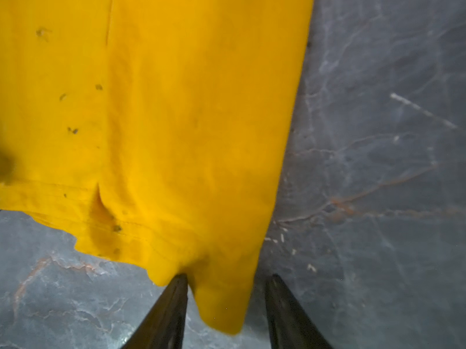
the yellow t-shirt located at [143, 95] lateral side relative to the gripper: left
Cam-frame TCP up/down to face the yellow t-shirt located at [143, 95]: up
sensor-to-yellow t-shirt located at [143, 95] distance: 9.2 cm
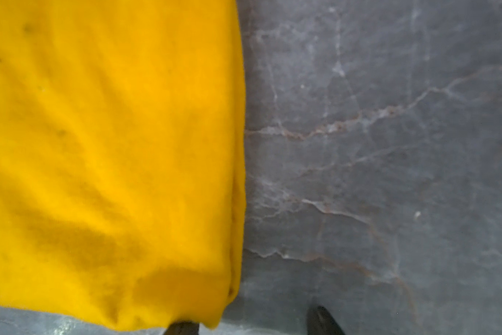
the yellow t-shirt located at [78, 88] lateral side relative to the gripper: left
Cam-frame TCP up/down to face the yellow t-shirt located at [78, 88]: up
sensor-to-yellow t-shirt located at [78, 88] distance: 7.7 cm
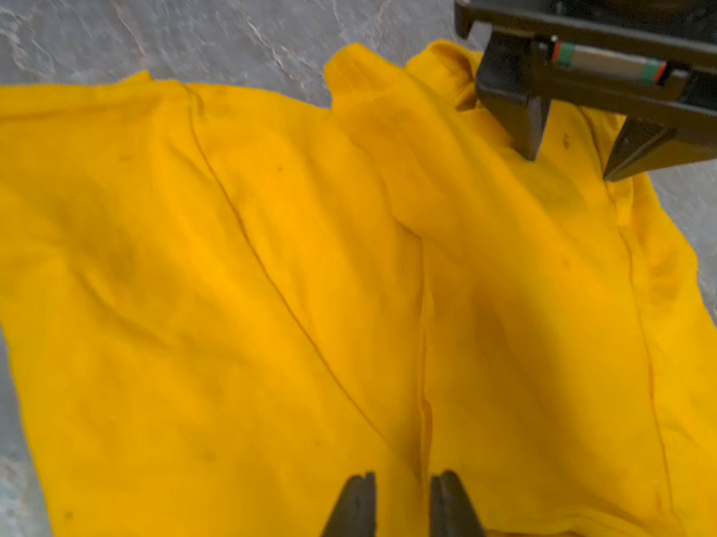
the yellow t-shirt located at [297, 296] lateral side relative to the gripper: left
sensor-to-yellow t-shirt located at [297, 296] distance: 14.8 cm
